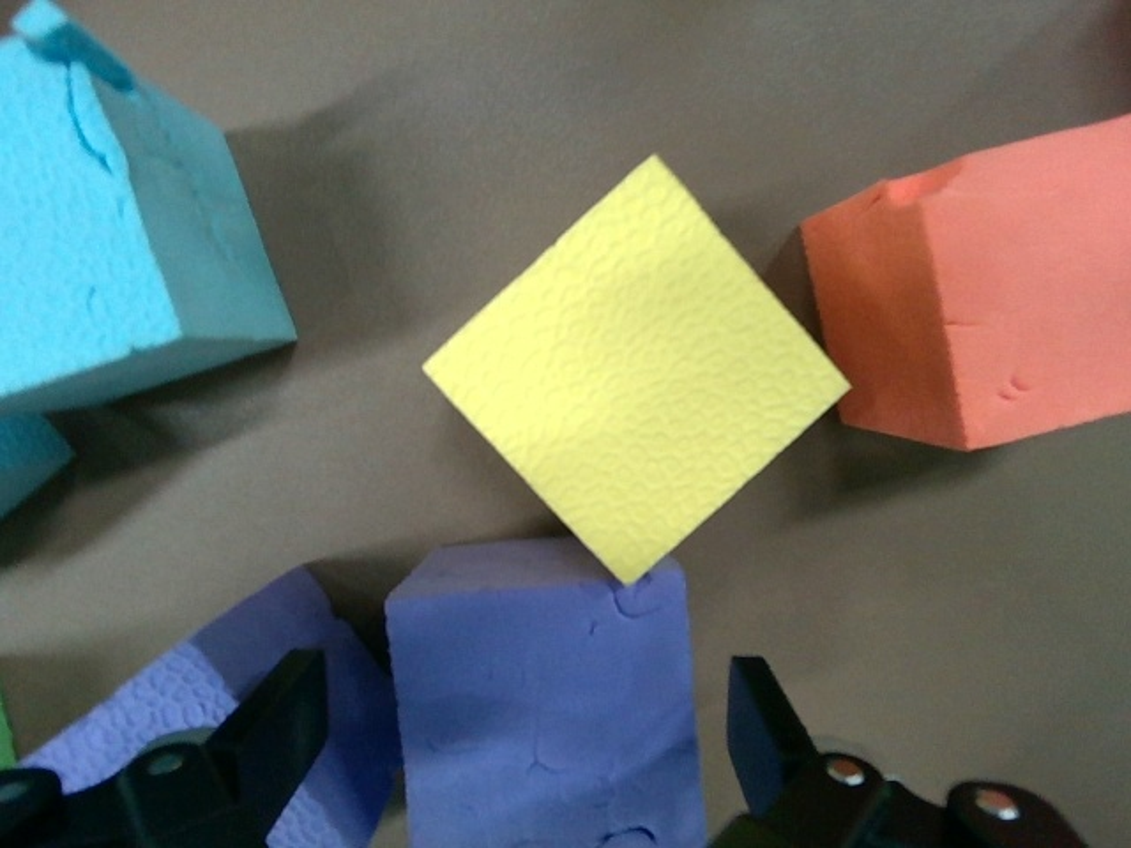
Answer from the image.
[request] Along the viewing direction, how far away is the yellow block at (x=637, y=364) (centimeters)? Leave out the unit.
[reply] 12.9
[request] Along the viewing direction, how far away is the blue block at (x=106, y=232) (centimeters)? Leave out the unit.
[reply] 12.5
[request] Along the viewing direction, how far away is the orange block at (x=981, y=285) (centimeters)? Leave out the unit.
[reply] 13.5
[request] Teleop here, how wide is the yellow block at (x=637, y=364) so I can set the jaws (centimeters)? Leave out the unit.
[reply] 5.8
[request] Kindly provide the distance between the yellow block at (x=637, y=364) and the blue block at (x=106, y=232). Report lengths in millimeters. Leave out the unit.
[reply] 101
